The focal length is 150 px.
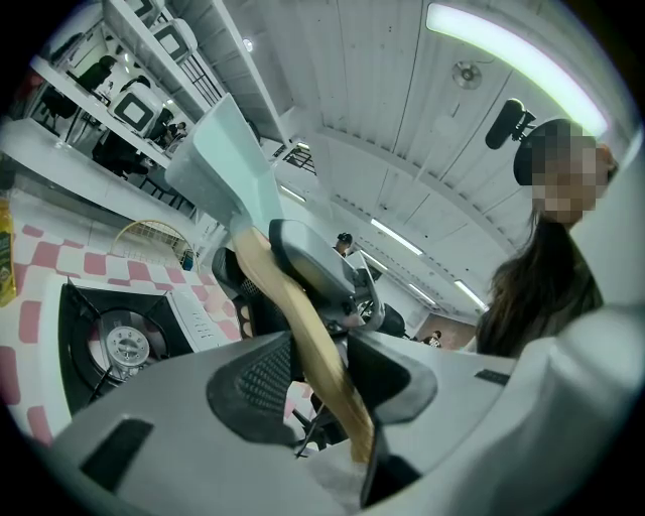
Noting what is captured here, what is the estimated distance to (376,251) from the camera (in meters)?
4.955

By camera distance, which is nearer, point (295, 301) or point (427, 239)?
point (295, 301)

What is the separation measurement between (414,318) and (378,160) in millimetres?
5433

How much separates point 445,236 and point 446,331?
14.836 feet

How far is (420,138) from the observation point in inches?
50.21

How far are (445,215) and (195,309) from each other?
2.865 m

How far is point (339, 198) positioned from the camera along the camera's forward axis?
3881mm

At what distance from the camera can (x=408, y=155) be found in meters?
1.592

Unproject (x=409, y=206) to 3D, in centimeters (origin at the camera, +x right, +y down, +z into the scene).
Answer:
(154.0, -90.2, 237.7)

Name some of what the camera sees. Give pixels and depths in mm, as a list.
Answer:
- wooden handle (291, 303): 76 mm

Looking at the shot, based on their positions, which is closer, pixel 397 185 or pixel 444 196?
pixel 444 196

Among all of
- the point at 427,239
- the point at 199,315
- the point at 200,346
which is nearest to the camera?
the point at 200,346

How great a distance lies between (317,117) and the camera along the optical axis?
5.858ft

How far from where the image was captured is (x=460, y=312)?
4.048 m

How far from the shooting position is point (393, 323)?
3.039ft

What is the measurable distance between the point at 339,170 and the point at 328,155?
1.314ft

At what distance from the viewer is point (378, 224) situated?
2907mm

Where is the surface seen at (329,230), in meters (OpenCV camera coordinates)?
(0.230, -0.859, 4.736)
